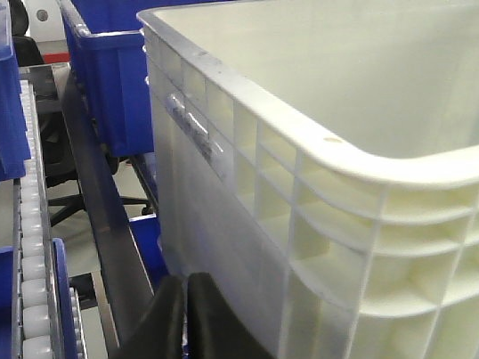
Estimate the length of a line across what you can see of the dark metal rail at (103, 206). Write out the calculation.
True size: about 3.8 cm
Edge pixels: (86, 211), (121, 202)
Size in the image = sqrt((121 - 86)^2 + (211 - 202)^2) = 36 px
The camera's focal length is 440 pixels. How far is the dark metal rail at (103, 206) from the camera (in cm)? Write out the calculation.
Depth = focal length * true size / size in the image = 440 * 3.8 / 36 = 46.4 cm
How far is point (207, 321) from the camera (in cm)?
9.1
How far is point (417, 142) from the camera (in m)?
0.469
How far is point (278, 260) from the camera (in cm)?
18.1
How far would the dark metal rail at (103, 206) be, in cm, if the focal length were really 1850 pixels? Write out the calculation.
Depth = focal length * true size / size in the image = 1850 * 3.8 / 36 = 195.3 cm
